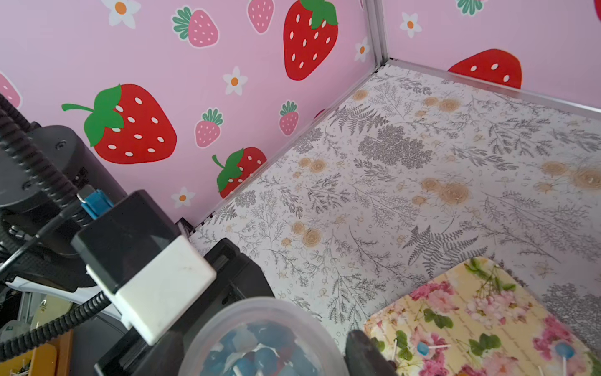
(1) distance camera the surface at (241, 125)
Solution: roughly 72.7 cm
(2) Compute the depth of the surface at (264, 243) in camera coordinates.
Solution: roughly 61.6 cm
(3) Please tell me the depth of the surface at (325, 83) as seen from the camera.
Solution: roughly 82.6 cm
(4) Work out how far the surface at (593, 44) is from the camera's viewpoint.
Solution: roughly 51.7 cm
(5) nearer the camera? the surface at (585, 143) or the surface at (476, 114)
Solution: the surface at (585, 143)
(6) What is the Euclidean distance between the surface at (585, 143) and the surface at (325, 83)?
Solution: roughly 53.6 cm
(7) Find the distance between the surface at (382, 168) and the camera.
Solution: roughly 62.8 cm
